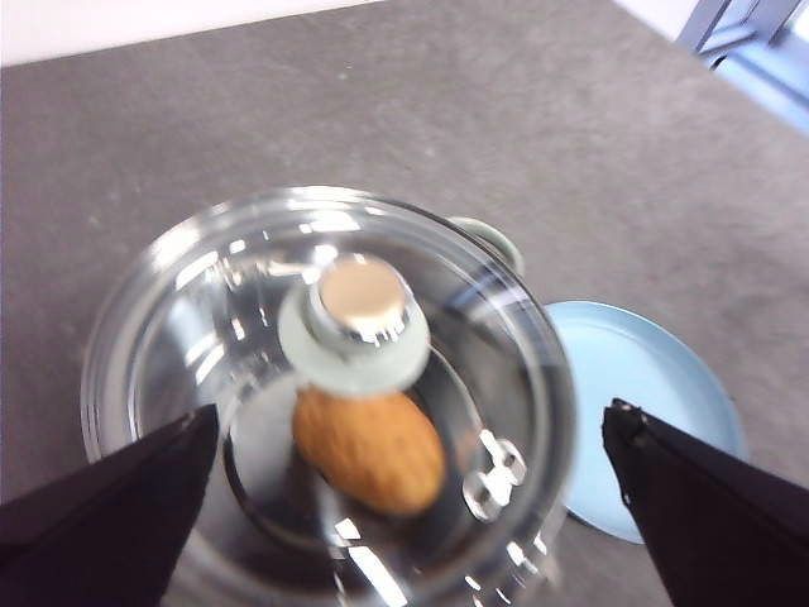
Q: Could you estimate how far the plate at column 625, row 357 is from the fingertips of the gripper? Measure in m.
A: 0.419 metres
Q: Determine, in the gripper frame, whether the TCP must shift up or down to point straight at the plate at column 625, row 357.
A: down
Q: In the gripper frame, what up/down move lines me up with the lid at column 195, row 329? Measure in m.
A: 0.050 metres down
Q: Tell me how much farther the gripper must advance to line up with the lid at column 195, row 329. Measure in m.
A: 0.171 metres
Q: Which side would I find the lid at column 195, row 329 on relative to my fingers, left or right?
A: left
